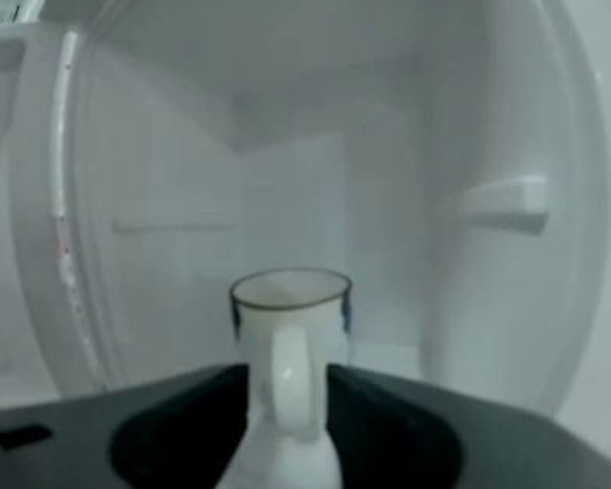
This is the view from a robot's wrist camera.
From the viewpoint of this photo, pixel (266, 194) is 23.4 centimeters away.
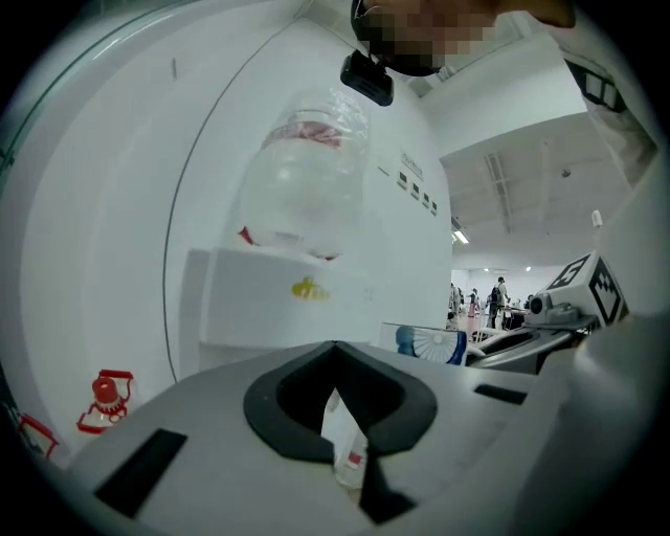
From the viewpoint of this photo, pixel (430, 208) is 96.5 centimeters away.
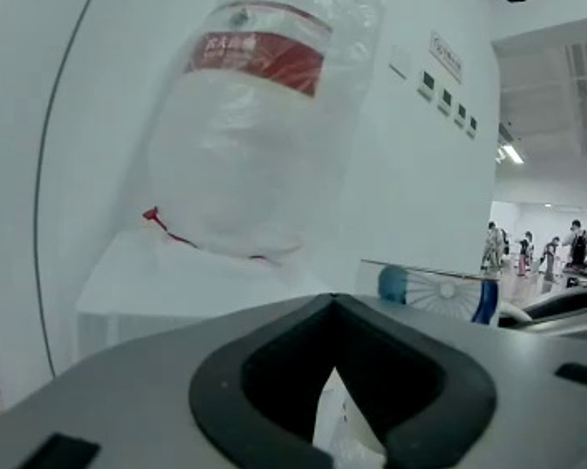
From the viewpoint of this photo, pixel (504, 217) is 509.8 centimeters away.
